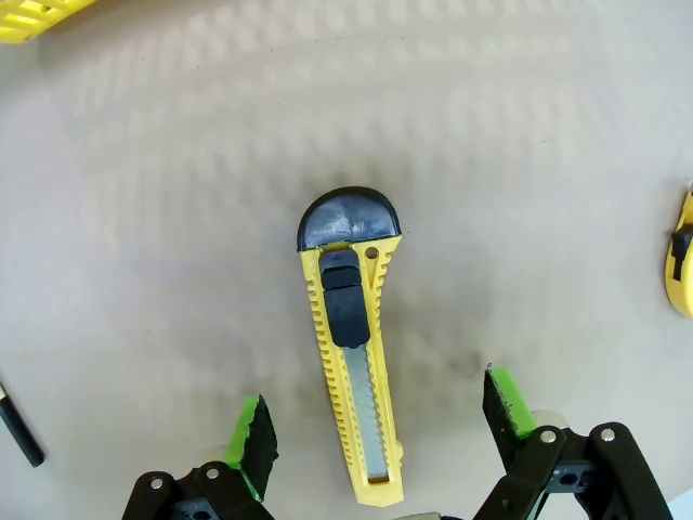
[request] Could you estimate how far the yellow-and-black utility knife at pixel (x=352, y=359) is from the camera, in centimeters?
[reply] I'd say 14.2 centimeters.
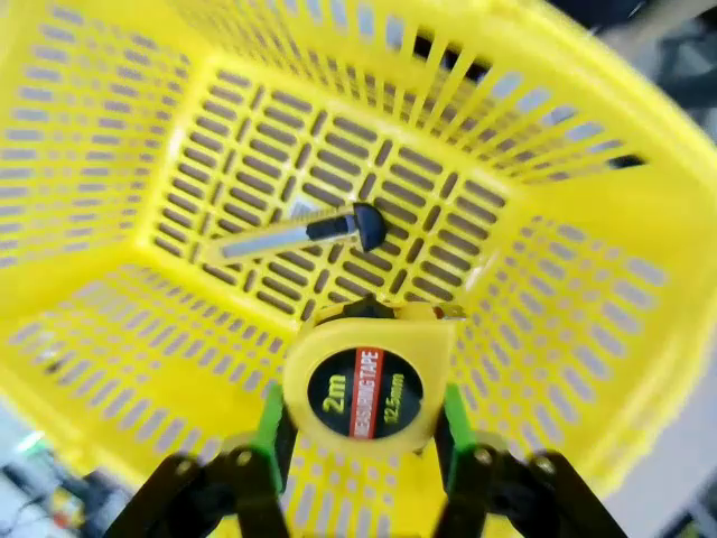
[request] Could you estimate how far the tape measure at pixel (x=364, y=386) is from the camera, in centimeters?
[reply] I'd say 12.1 centimeters.
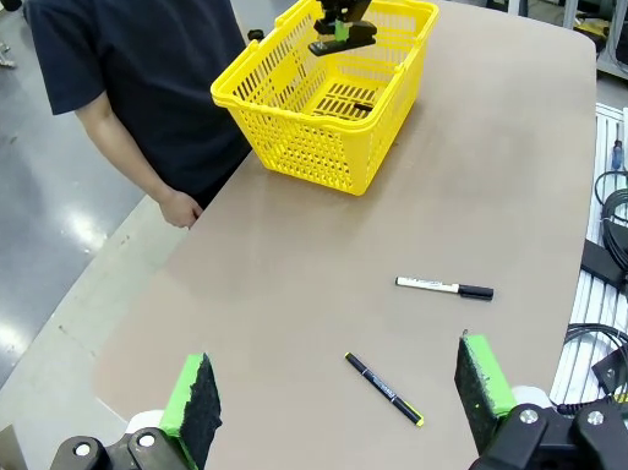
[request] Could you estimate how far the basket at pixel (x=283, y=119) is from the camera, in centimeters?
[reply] I'd say 57.4 centimeters.
